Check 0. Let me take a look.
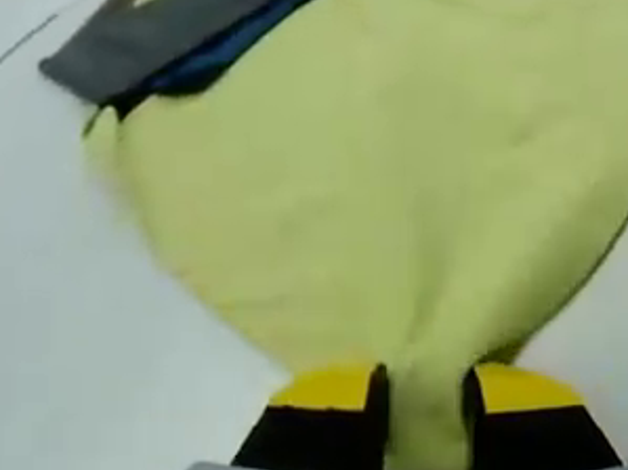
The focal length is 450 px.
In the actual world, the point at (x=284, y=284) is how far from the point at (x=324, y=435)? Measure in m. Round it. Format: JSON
{"value_m": 0.07}
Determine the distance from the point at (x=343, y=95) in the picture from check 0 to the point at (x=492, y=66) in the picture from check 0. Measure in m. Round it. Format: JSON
{"value_m": 0.07}
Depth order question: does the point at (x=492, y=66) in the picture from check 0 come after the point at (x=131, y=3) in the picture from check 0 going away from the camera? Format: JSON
{"value": false}
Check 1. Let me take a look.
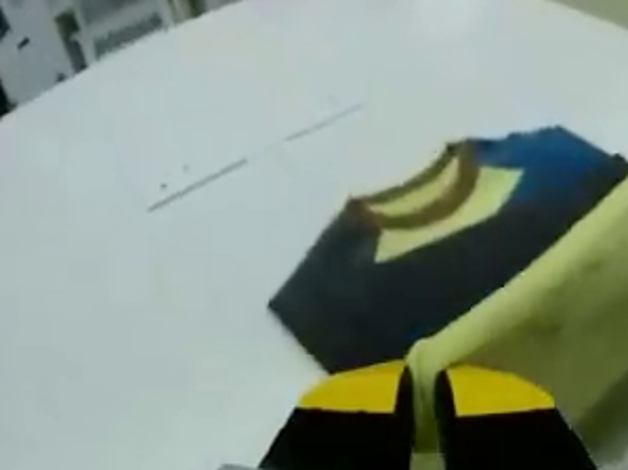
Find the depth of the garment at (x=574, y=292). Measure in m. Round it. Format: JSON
{"value_m": 0.13}
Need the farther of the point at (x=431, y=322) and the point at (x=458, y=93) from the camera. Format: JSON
{"value": "point at (x=458, y=93)"}
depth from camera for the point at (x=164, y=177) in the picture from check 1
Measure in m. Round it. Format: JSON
{"value_m": 0.50}
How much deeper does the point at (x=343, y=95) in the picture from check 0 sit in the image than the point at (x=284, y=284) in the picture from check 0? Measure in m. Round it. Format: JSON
{"value_m": 0.05}
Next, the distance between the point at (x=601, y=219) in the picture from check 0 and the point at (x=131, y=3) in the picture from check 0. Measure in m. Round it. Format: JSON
{"value_m": 0.37}
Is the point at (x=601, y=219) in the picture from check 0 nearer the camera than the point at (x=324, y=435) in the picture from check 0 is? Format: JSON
{"value": false}
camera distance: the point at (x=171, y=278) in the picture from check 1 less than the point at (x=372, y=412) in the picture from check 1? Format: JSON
{"value": false}
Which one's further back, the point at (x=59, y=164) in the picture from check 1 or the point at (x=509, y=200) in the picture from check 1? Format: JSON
{"value": "point at (x=59, y=164) in the picture from check 1"}
